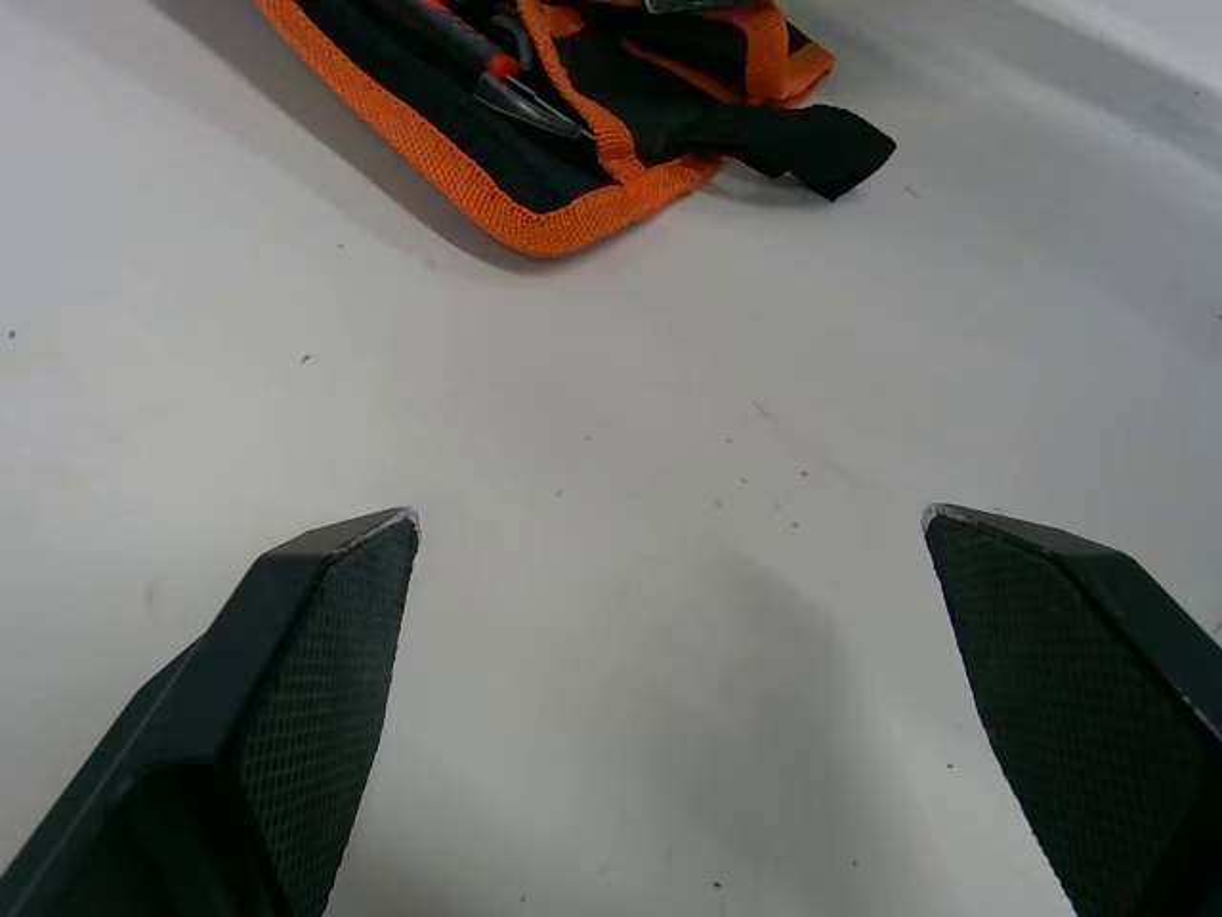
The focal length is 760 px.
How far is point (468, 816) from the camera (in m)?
0.097
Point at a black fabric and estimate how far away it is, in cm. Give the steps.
Position in the image: (545, 170)
Edges: (322, 32), (586, 192)
Apparent size = √((586 - 322)² + (192 - 32)²) = 309 px
Real size ≈ 6.8 cm
Depth = focal length · real size / apparent size = 760 · 6.8 / 309 = 16.7 cm
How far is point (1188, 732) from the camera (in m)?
0.058
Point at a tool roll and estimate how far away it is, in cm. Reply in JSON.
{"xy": [562, 123], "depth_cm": 16.9}
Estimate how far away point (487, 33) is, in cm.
18.4
